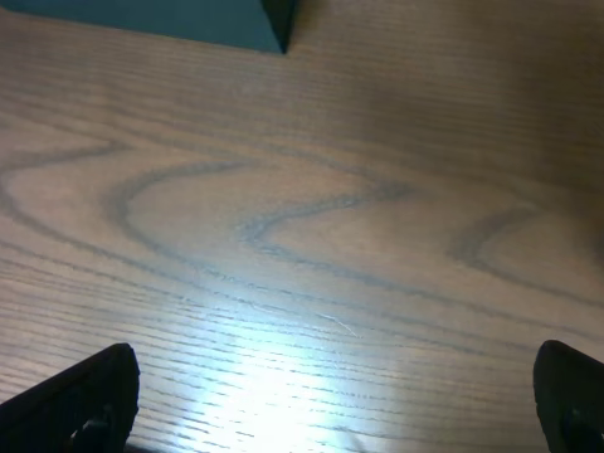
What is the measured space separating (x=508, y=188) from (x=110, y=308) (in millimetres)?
275

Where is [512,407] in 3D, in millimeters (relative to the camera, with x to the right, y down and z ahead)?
(132, 113, 245)

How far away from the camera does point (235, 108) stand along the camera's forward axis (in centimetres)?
27.7

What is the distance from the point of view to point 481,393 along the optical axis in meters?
0.248

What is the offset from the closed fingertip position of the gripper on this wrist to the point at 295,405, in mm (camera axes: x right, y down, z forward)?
(-11, 81, 169)

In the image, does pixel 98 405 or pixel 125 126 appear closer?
pixel 98 405

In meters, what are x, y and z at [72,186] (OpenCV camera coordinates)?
(-0.157, -0.027, 0.291)

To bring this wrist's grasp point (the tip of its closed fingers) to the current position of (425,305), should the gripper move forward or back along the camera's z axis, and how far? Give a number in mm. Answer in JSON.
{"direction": "forward", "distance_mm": 160}

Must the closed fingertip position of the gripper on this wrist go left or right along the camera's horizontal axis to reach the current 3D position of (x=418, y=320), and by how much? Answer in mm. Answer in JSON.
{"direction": "right", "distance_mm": 68}

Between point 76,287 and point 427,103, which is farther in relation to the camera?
point 76,287

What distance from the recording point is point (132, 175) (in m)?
0.285

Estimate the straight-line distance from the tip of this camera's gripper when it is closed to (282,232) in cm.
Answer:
17.8

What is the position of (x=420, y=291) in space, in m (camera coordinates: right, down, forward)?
(0.076, 0.041, 0.255)

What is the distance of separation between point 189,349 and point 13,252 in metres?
0.142

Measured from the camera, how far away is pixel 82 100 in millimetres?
293

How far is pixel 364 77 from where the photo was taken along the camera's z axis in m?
0.266

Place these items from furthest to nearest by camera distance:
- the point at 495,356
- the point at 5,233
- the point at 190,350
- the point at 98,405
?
the point at 5,233 > the point at 190,350 > the point at 495,356 > the point at 98,405

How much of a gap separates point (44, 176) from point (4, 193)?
0.032 metres

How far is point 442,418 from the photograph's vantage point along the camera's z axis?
0.250 meters

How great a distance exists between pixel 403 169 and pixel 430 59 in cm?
7.5

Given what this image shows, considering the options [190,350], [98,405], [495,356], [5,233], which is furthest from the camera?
[5,233]

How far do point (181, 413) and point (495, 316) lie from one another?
21.2cm

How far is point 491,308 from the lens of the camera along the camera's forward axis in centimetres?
24.9

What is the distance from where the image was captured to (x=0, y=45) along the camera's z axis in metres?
0.303

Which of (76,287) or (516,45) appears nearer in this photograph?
(516,45)

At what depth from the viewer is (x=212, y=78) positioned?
0.280 m
